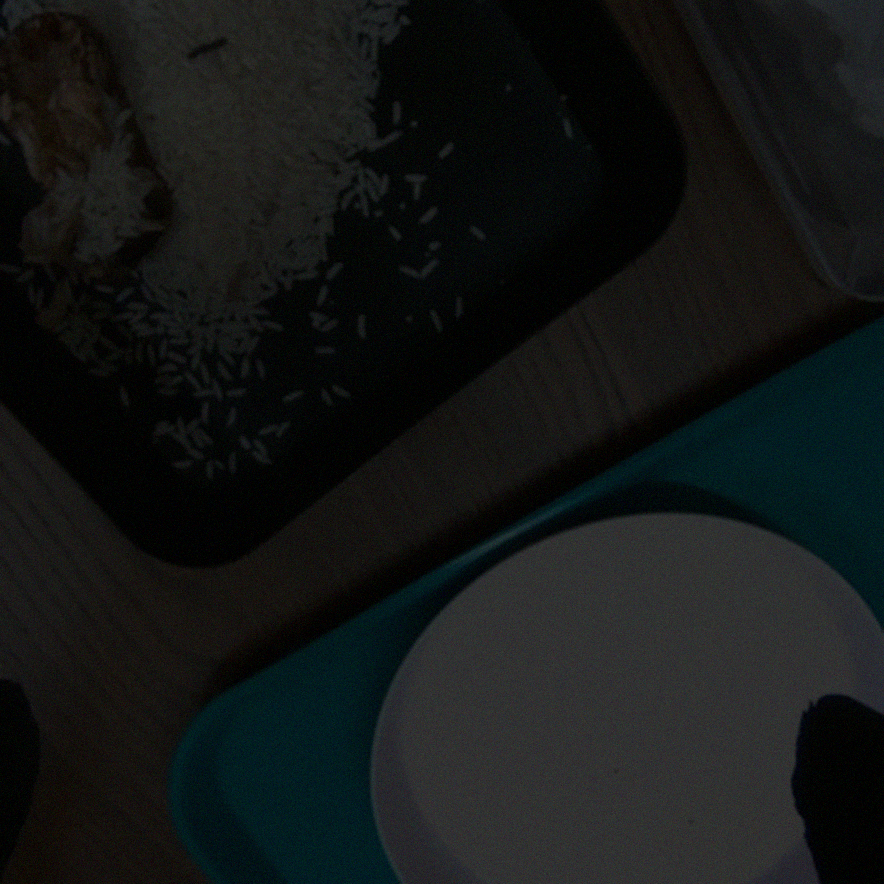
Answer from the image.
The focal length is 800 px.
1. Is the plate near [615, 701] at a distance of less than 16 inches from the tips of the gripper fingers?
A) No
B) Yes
B) Yes
